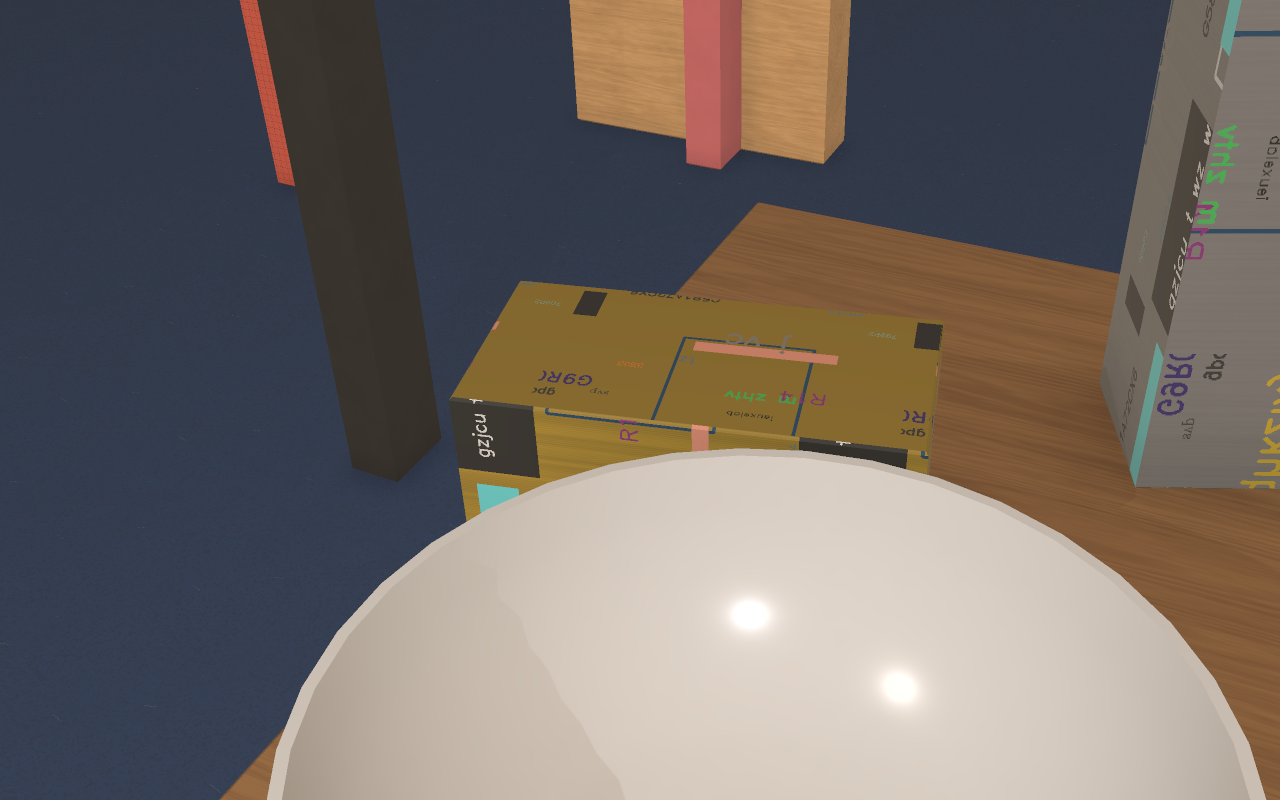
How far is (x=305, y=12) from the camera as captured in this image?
1415mm

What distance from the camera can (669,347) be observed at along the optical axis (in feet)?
1.315

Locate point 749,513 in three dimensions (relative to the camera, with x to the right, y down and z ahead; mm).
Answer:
(29, 30, 365)

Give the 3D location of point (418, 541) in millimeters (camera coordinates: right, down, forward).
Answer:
(-267, 170, 1681)

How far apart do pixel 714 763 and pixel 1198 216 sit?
20.4 centimetres

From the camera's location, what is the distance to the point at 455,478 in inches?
69.95

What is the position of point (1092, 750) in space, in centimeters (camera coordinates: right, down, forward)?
(10.4, 8.1, 32.1)

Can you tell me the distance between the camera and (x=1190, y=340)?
0.418m

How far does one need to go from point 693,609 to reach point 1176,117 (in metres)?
0.205

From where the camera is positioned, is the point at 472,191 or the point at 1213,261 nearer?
the point at 1213,261

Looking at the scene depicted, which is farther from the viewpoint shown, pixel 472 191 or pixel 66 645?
pixel 472 191

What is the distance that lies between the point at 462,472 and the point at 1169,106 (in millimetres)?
237

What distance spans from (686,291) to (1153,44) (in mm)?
2573

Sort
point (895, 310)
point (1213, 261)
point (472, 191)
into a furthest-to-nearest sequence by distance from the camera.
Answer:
point (472, 191), point (895, 310), point (1213, 261)

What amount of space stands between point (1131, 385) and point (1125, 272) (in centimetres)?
3.9

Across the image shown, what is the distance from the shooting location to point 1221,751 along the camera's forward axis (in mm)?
281

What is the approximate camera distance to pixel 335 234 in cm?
157.3

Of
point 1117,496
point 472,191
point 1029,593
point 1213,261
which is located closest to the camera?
point 1029,593

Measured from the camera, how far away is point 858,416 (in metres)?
0.371

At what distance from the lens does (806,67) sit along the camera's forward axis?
2358mm

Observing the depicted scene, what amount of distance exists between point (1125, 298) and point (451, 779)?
0.904 feet

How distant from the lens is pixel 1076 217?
7.419ft
